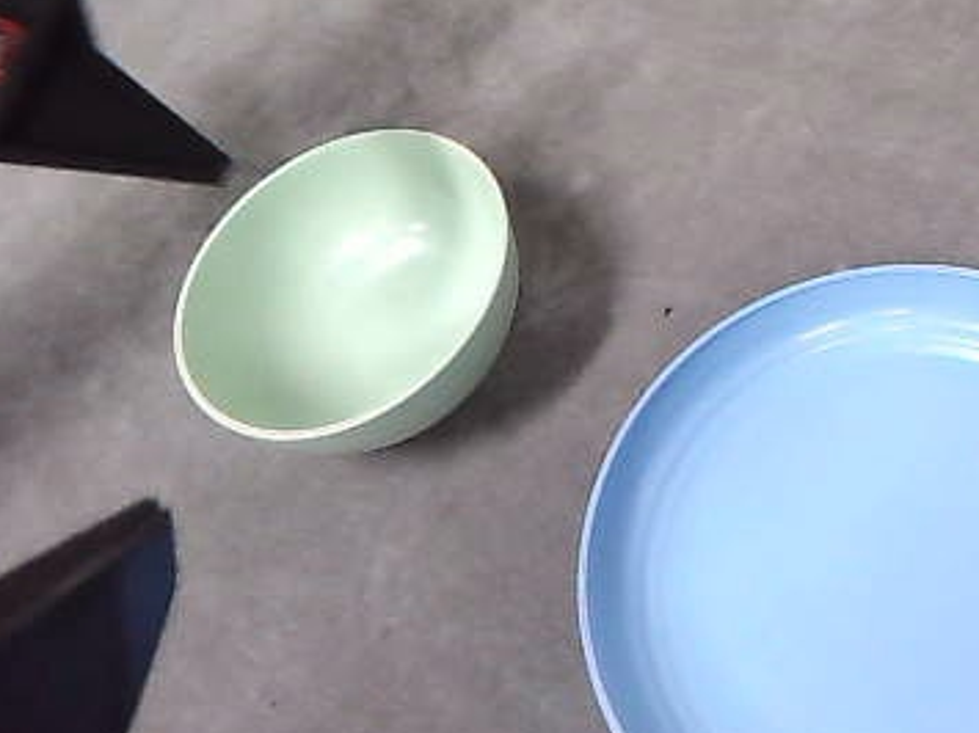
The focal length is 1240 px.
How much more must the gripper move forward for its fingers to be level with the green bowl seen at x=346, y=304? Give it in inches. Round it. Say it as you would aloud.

Fifteen inches

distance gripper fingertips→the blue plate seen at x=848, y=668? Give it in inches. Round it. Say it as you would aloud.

Eleven inches

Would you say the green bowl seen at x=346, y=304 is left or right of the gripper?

Left

